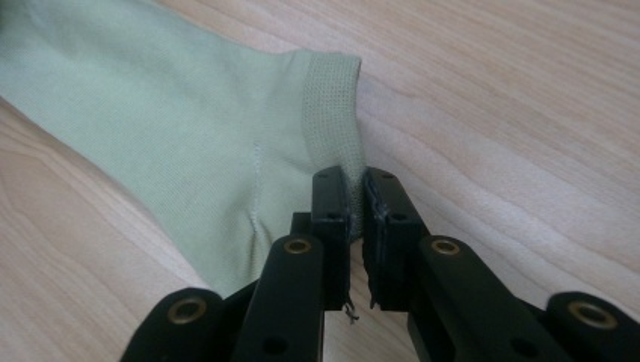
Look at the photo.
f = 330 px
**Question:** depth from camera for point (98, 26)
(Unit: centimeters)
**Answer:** 14.1 centimeters

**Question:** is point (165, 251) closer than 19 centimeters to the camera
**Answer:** yes

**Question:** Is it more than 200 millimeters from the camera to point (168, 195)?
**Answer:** no

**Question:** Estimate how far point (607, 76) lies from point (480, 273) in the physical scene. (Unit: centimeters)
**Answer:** 13.2 centimeters

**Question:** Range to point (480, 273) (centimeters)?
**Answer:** 6.3 centimeters

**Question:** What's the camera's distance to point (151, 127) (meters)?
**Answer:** 0.135 meters

